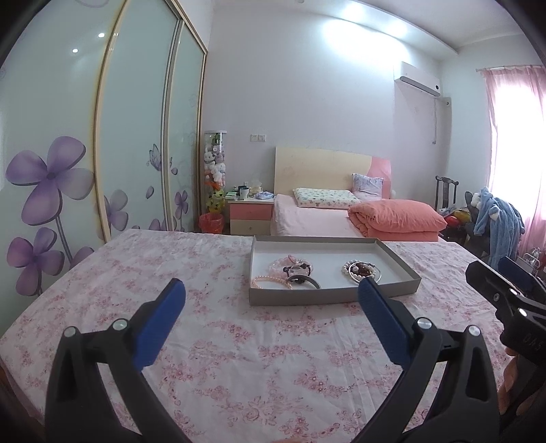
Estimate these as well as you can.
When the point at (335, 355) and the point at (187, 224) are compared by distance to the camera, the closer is the point at (335, 355).
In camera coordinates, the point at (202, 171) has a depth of 2.3 metres.
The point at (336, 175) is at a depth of 2.3 metres.
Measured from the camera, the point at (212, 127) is 2.2 metres away.
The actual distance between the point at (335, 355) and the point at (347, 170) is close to 2.4 metres.
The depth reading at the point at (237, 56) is 1.9 metres.
